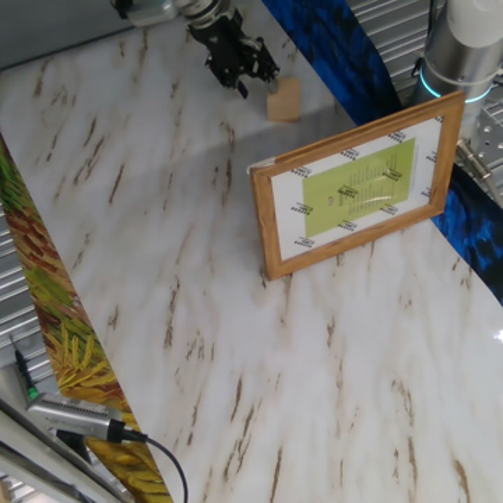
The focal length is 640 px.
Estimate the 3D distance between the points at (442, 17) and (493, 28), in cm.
8.7
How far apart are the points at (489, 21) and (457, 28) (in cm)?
4.9
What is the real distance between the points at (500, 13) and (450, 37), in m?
0.089
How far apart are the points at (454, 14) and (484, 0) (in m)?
0.050
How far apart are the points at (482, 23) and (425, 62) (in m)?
0.155
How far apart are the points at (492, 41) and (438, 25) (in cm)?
9.1
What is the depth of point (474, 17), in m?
0.919
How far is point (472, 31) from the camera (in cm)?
94.3
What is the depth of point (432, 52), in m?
1.034
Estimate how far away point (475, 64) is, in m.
1.000
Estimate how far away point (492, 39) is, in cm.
95.4
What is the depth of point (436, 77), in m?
1.053
